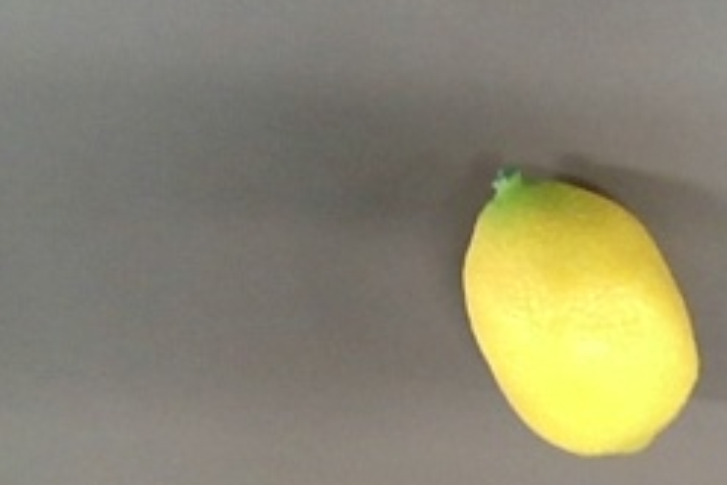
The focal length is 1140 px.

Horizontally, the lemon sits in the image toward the right.
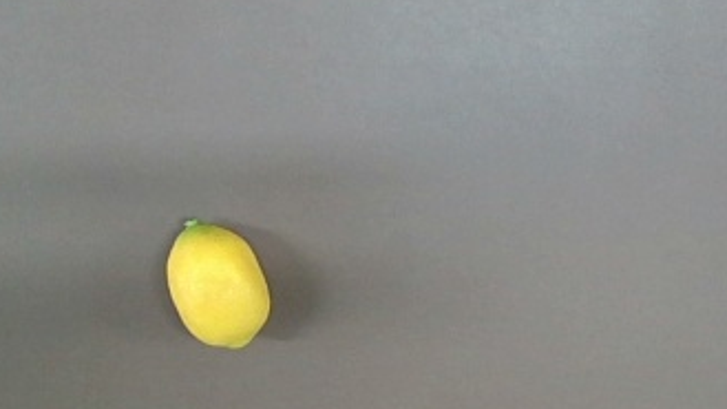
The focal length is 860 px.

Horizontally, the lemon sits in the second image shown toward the left.
